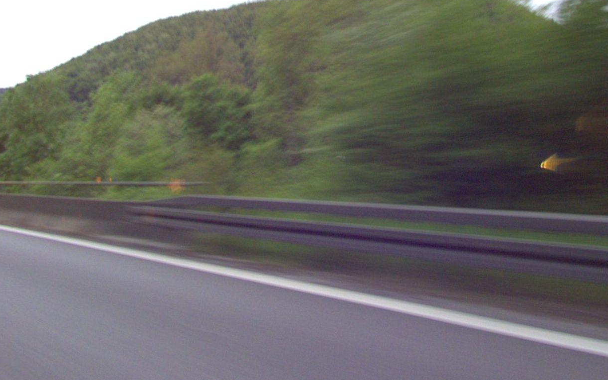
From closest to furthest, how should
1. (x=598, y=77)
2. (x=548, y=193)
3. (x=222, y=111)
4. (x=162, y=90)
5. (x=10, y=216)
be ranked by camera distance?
(x=598, y=77) → (x=548, y=193) → (x=10, y=216) → (x=222, y=111) → (x=162, y=90)

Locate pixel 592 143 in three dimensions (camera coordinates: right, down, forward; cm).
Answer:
(564, -88, 959)

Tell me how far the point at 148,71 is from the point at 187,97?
29.8 feet

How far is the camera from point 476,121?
348 inches

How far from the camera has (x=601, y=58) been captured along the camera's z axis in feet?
24.5

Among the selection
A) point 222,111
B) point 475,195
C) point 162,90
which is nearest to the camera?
point 475,195

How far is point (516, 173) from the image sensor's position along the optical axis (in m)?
10.4

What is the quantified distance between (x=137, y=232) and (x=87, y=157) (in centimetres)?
3743

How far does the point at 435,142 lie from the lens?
347 inches

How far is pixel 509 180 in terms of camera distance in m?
8.76

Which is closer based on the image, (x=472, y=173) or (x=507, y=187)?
(x=507, y=187)

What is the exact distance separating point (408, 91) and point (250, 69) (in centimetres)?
5189

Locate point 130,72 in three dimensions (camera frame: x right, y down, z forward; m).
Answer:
(-17.69, -11.70, 50.39)

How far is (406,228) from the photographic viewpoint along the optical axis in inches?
261

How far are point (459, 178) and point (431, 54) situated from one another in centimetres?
259

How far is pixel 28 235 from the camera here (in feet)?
38.9

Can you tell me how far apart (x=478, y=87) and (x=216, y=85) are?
39.6 m

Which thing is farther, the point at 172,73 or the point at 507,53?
the point at 172,73

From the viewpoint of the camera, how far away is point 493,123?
33.3ft

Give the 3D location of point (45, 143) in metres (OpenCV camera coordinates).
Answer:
(-23.18, -4.05, 44.73)

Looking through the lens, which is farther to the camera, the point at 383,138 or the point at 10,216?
the point at 10,216

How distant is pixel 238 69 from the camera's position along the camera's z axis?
184 feet

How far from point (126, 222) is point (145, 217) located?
28.0 inches
